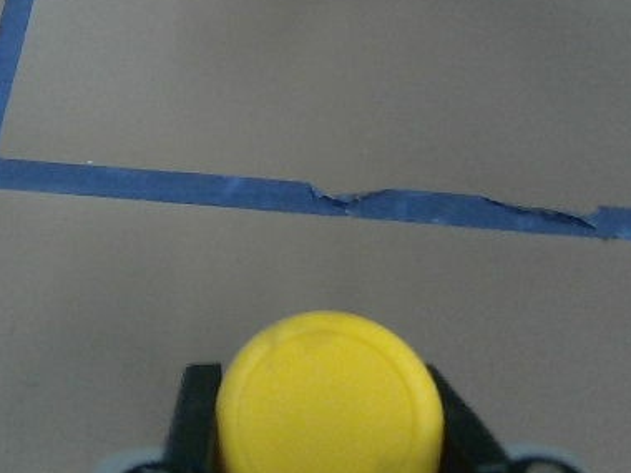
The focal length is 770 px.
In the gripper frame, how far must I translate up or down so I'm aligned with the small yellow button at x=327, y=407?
1.6 cm up.
